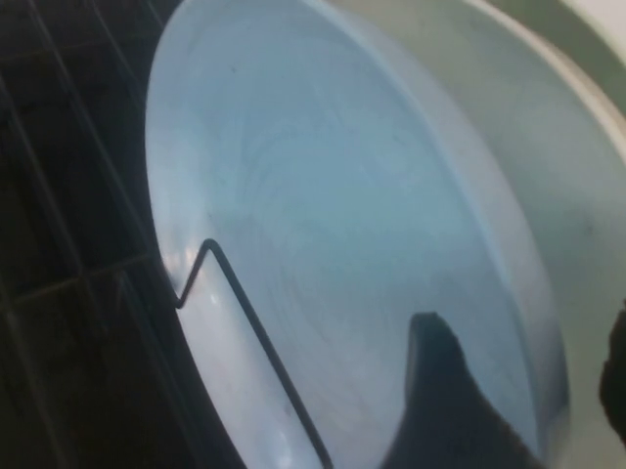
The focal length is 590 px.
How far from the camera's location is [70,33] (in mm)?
341

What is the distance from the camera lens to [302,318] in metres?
0.205

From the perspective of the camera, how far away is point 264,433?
233 mm

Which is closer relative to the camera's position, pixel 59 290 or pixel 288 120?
pixel 288 120

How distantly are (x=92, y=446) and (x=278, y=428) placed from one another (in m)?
0.074

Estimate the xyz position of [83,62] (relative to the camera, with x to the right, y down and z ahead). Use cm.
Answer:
(-12.3, -10.0, 33.2)

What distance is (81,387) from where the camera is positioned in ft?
0.811

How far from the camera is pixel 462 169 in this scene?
11.3 cm

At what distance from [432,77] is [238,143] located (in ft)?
0.304

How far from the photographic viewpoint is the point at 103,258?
27.8 centimetres

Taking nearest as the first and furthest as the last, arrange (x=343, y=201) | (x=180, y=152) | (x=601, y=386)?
(x=601, y=386) → (x=343, y=201) → (x=180, y=152)

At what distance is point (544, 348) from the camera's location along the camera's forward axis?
10.8 centimetres

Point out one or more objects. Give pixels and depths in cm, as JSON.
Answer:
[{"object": "plate", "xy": [294, 216], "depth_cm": 19.0}]

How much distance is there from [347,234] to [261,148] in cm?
4.4

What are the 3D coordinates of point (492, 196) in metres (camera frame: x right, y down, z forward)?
(0.035, -0.008, 0.112)

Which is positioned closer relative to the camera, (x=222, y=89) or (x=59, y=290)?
(x=222, y=89)

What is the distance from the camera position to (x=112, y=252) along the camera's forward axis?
28.1 cm

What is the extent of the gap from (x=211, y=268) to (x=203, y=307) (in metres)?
0.019
